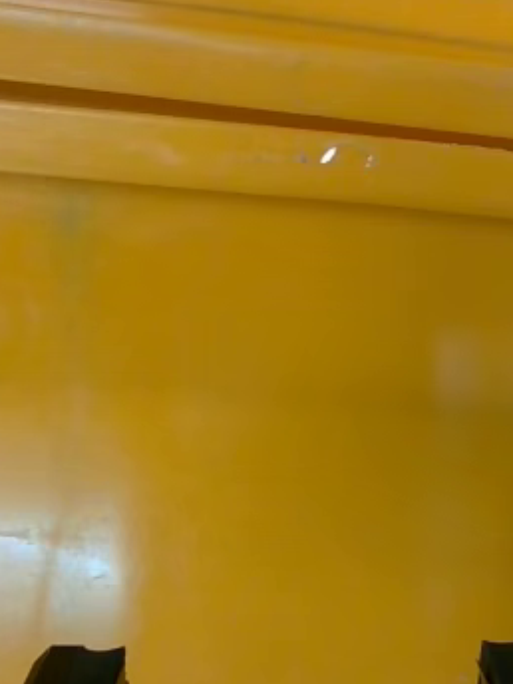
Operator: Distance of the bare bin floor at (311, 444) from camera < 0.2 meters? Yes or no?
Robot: No.
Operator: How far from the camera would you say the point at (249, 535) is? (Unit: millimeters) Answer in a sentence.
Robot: The distance from the camera to the point at (249, 535) is 278 millimeters.
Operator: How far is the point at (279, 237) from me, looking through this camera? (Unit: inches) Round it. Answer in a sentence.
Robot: The point at (279, 237) is at a depth of 9 inches.
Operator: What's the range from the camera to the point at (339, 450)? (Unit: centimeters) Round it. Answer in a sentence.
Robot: The point at (339, 450) is at a depth of 27 centimeters.
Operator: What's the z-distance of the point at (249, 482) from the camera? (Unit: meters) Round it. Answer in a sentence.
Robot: The point at (249, 482) has a depth from the camera of 0.27 meters.
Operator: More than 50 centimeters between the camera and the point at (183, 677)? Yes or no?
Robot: No.
